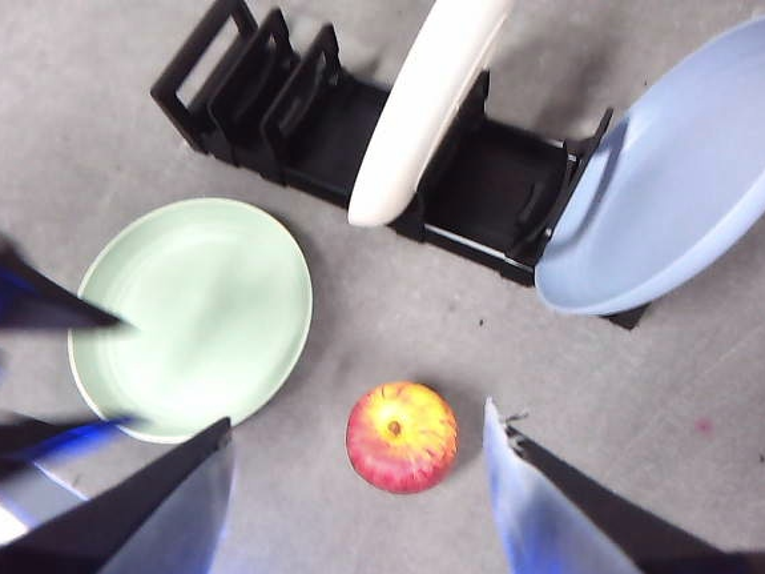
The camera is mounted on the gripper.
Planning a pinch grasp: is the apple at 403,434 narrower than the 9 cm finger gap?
yes
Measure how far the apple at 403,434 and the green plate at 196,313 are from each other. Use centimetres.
Close to 21.3 cm.
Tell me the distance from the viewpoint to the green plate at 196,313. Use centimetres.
48.5 cm or so.
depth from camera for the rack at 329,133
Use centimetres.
The camera is 51.7 cm from the rack at 329,133.
